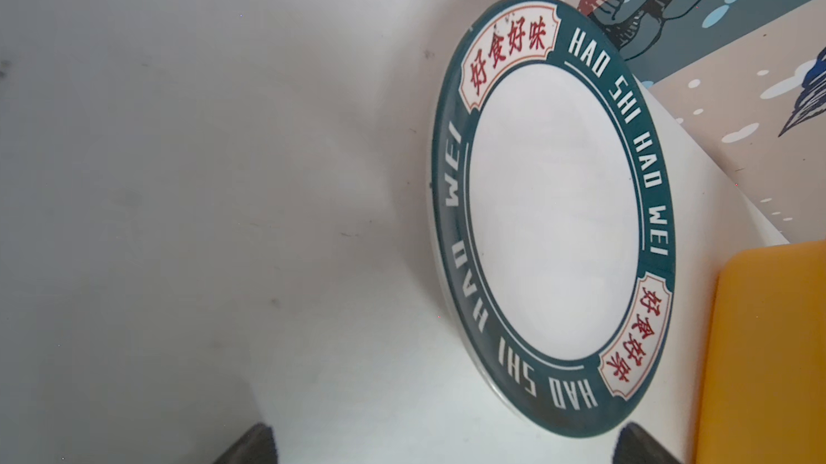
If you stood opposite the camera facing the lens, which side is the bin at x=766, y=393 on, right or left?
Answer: left
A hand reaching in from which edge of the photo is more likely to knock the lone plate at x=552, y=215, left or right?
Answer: right
